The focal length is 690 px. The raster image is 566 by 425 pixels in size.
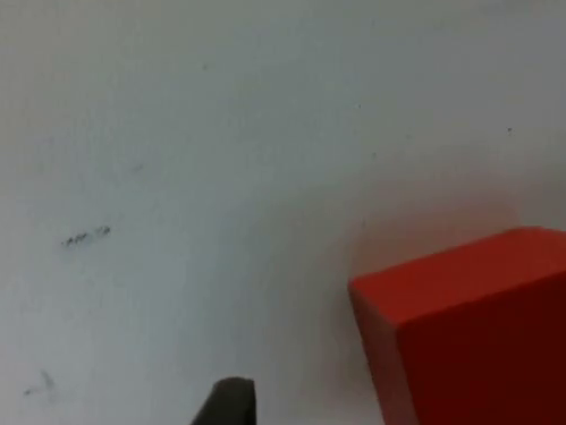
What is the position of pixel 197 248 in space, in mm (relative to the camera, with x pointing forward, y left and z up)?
(166, 20, -9)

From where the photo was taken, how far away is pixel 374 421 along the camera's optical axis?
172 mm

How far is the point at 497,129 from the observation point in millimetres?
172

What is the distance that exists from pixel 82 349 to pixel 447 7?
0.120m

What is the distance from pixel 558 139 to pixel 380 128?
1.77 inches

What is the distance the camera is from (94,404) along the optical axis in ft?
0.541

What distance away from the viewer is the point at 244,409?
99 millimetres

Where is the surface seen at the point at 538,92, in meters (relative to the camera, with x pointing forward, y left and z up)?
(0.173, -0.063, 0.030)

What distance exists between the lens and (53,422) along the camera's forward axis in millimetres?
164

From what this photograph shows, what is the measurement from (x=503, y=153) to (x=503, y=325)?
6.2 centimetres

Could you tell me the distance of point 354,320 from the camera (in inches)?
6.70

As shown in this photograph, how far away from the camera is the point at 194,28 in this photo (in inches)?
6.46

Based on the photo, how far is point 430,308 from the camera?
12.6cm

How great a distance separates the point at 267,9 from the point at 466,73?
51 mm

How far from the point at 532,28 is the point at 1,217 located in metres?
0.135

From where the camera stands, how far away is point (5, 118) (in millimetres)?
161

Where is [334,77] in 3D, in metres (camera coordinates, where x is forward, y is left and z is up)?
(0.168, -0.012, 0.032)

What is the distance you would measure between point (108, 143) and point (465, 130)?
0.086 metres
